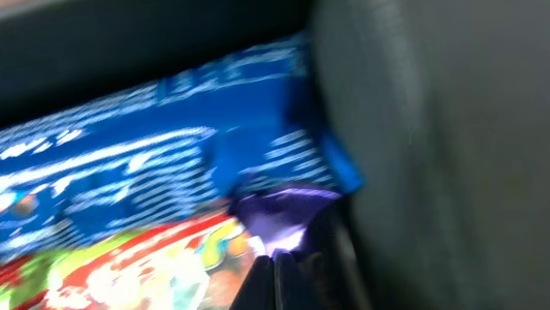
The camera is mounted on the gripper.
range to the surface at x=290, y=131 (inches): 3.8
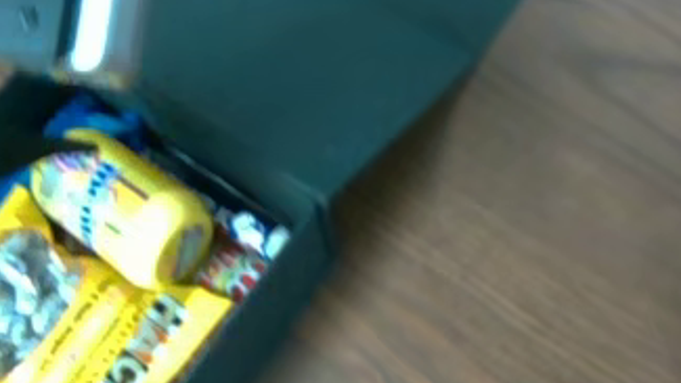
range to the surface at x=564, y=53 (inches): 17.6
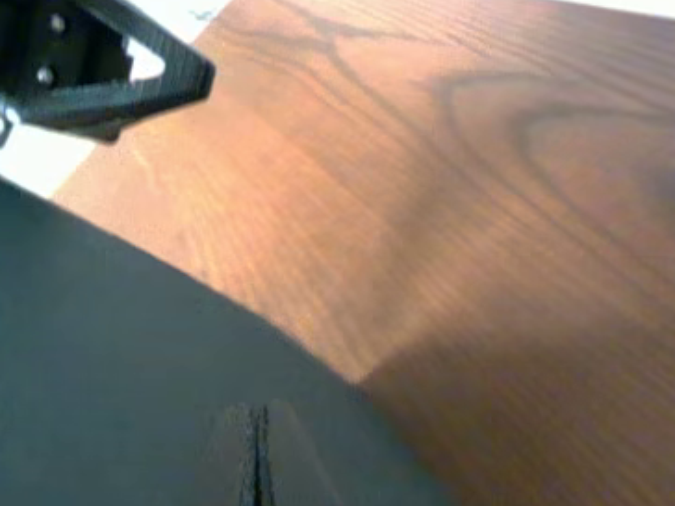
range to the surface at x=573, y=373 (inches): 12.4
